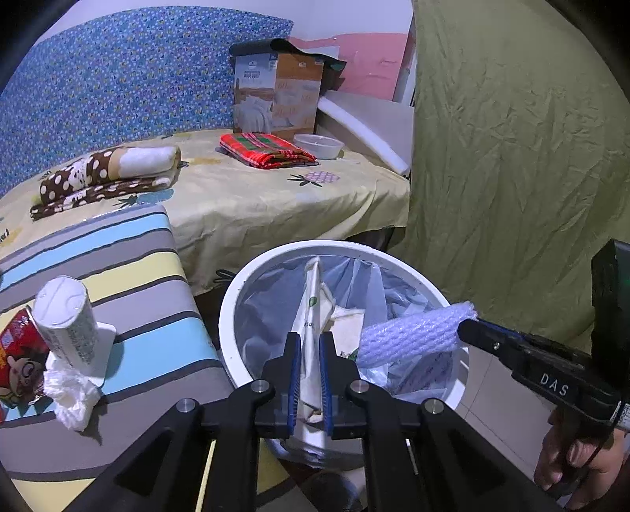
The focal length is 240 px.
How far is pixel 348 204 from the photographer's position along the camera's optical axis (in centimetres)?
69.3

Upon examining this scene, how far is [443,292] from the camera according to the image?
92.5cm

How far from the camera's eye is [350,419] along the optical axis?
6.4cm

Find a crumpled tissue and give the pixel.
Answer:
(71,398)

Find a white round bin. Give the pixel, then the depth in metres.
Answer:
[232,311], 0.192 metres

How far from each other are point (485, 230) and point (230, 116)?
1435 millimetres

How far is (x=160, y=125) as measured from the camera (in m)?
0.911

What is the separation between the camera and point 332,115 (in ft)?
3.408

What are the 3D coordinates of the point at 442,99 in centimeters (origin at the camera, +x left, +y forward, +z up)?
(-49.3, 63.7, 67.4)

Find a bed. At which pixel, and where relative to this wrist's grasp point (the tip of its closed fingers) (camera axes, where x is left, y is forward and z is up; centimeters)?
(276,197), offset (8.9, 43.9, 22.8)

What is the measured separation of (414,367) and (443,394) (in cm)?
9.4

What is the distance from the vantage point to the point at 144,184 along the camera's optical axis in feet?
1.622

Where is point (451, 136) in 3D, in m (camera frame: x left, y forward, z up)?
(-0.518, 0.686, 0.525)

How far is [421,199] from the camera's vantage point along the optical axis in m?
0.855

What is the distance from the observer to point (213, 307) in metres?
0.582

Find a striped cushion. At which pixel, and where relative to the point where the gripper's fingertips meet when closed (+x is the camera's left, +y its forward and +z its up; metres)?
[150, 284], offset (0.159, 0.069, 0.027)

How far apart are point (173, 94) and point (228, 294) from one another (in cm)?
132.9

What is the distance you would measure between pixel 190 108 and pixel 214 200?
3.214ft

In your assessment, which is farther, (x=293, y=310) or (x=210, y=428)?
(x=293, y=310)

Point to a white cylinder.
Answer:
[67,315]

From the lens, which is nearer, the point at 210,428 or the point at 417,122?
the point at 210,428

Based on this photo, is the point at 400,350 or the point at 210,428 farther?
the point at 400,350

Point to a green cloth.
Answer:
(512,158)
